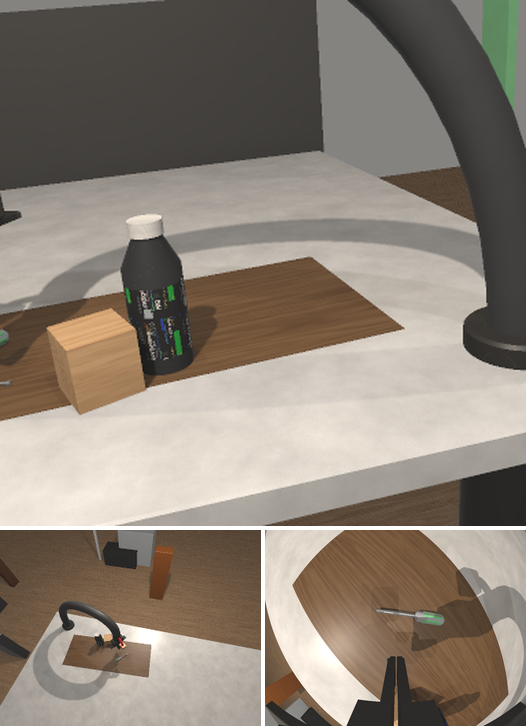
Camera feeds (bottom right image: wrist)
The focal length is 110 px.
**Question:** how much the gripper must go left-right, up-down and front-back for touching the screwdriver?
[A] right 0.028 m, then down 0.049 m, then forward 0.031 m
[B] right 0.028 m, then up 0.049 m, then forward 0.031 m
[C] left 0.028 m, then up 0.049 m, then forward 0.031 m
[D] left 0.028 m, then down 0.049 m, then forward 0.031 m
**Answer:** [B] right 0.028 m, then up 0.049 m, then forward 0.031 m

